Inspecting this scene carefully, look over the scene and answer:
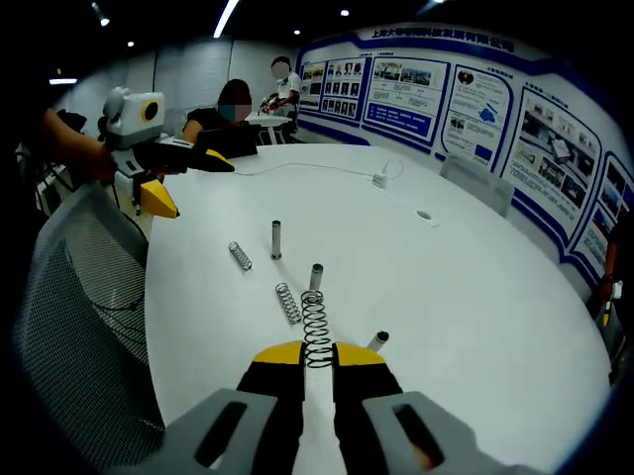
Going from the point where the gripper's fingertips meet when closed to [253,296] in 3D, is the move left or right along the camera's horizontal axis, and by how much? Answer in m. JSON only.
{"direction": "left", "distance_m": 0.087}

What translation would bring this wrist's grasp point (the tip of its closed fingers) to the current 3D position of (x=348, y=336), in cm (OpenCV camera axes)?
(2.6, 4.1, 8.9)

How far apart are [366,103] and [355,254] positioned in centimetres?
299.9

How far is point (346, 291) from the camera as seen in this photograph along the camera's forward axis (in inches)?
10.56

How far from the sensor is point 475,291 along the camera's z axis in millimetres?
293

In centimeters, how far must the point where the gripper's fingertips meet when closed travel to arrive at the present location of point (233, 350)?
11.9

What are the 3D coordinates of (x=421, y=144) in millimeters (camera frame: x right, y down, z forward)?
(1161, -1153, 2004)

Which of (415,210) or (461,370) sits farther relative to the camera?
(415,210)

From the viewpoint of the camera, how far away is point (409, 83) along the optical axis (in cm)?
176.0

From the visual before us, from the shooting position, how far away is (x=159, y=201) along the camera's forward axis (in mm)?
138

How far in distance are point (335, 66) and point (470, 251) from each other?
148.73 inches

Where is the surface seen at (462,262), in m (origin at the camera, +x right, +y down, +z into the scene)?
(0.289, 0.037, 0.355)

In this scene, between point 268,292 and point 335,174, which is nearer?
point 268,292

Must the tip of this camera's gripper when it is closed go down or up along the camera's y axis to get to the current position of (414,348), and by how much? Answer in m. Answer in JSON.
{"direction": "down", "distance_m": 0.062}

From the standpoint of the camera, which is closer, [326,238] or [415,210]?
[326,238]

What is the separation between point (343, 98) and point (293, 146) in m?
2.759

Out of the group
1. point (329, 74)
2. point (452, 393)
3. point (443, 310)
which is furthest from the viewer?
point (329, 74)

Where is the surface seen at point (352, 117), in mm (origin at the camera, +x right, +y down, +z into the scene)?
(487, -1977, 2770)

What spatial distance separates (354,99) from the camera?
8.479 ft

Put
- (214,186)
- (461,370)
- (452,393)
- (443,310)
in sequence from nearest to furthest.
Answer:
(452,393) → (461,370) → (443,310) → (214,186)

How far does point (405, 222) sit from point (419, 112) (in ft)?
7.356

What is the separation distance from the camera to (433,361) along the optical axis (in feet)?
0.635

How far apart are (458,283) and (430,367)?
18.0 centimetres

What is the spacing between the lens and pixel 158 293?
20.9 cm

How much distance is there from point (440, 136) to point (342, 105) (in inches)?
71.04

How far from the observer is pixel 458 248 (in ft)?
1.289

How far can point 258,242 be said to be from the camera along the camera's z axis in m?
0.319
